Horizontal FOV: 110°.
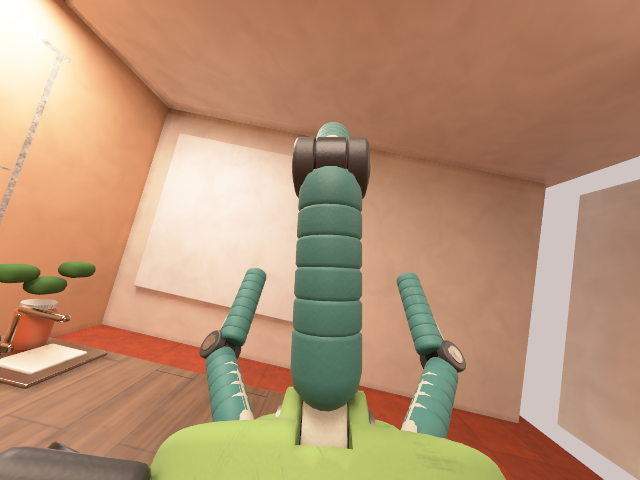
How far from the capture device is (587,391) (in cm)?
257.6

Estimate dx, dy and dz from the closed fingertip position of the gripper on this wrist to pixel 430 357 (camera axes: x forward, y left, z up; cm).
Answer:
(-2.3, -4.7, -5.6)

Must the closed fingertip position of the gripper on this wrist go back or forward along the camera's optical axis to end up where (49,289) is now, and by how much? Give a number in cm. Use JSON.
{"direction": "forward", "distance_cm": 65.9}

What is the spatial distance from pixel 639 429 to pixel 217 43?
5238 mm

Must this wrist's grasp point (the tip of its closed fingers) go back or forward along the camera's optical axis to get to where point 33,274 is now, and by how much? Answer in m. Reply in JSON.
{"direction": "forward", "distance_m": 0.630}

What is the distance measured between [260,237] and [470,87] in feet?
8.214

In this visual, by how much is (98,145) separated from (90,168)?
0.835 ft

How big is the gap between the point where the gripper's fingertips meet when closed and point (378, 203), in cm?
293.1

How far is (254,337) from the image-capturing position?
108.64 inches

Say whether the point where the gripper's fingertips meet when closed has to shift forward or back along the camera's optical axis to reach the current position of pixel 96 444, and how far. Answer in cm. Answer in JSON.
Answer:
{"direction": "forward", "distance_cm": 37.8}

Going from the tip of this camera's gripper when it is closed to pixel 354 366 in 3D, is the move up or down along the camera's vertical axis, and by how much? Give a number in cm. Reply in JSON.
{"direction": "down", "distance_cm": 2.1}

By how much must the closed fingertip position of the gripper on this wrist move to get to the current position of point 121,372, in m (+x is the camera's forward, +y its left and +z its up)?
(0.637, 0.686, -0.452)

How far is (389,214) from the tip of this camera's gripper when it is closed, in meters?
2.933

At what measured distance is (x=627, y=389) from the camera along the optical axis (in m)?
2.269

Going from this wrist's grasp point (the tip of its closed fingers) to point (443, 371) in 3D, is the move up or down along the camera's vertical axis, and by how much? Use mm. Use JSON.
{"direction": "down", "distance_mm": 56}

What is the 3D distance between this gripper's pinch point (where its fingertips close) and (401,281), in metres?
0.052

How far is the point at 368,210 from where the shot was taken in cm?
291.6

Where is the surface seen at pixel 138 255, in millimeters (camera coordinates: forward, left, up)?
(2886, 2329, -199)

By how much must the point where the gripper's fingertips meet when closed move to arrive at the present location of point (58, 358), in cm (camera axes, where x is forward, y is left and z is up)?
(60.7, 86.7, -38.9)

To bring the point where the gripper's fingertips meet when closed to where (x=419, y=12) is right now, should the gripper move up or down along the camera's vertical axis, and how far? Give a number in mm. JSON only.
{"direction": "up", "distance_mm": 1409}
